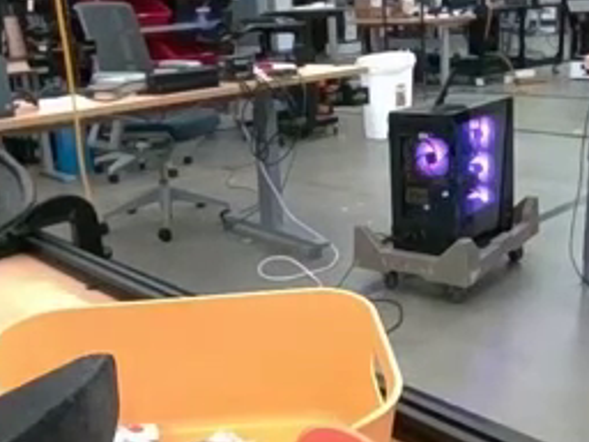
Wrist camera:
Of the spot at pixel <445, 256> and the spot at pixel <330, 380>, the lower depth value goes to the spot at pixel <330, 380>.
The camera's distance to the spot at pixel <316, 387> comes out to 44 centimeters.
The estimated depth of the spot at pixel <417, 206> from the camera is 233 centimeters.
The spot at pixel <553, 261> lies at roughly 252 centimeters from the camera.
